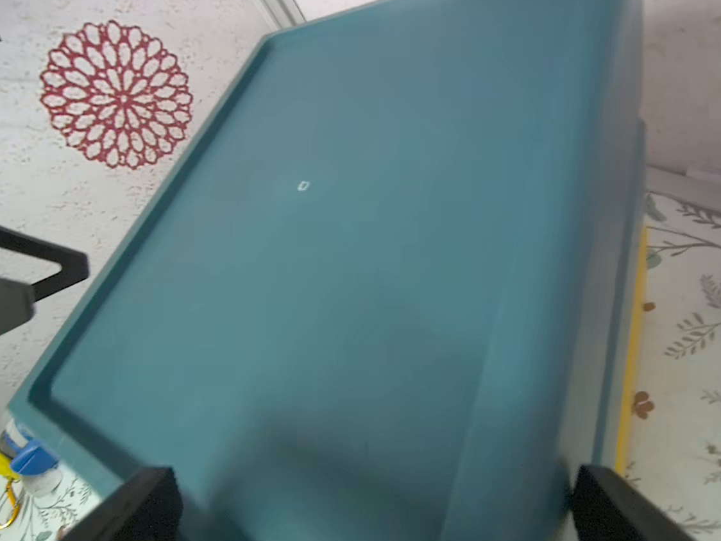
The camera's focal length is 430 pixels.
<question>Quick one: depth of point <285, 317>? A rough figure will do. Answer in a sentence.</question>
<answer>Point <285, 317> appears at a camera distance of 13cm.</answer>
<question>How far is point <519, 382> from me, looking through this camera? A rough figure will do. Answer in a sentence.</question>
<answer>Point <519, 382> sits 8cm from the camera.</answer>
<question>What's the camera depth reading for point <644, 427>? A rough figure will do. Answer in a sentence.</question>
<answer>The photo places point <644, 427> at a depth of 26cm.</answer>
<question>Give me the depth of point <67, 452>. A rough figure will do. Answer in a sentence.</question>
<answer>The camera is separated from point <67, 452> by 13cm.</answer>
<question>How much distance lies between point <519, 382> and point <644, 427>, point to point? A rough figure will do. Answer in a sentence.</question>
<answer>Measured point to point, point <519, 382> and point <644, 427> are 24cm apart.</answer>
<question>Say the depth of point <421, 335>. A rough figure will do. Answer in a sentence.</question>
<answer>Relative to the camera, point <421, 335> sits at a depth of 10cm.</answer>
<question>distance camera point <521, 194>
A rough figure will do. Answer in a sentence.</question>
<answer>The range from the camera to point <521, 194> is 11cm.</answer>
